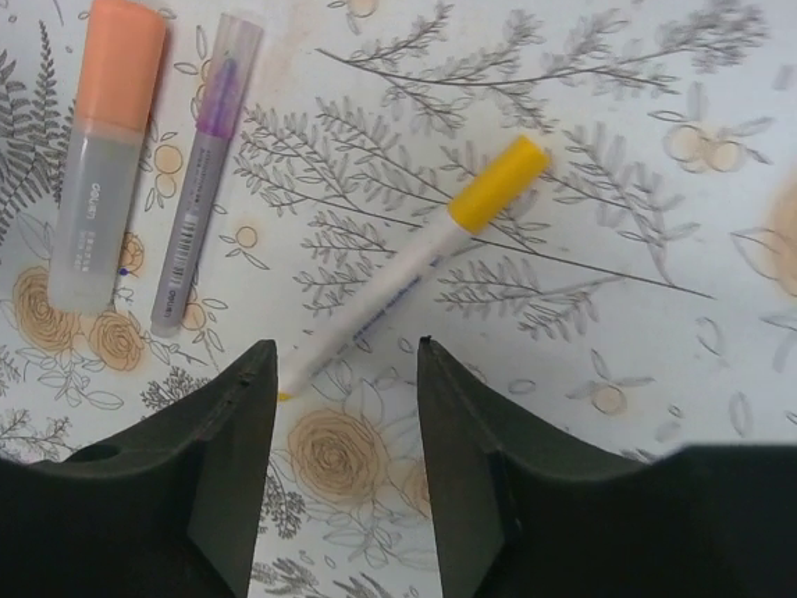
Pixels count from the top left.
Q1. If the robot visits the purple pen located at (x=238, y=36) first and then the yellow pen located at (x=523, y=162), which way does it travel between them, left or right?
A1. right

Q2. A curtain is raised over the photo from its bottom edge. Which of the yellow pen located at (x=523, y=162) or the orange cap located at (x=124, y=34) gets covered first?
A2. the yellow pen

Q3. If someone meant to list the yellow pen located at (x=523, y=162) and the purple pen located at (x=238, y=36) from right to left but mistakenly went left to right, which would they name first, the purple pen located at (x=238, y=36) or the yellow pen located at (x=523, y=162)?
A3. the purple pen

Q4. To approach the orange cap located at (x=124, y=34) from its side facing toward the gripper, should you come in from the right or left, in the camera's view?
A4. right

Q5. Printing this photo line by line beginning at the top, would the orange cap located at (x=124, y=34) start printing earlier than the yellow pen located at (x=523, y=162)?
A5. yes

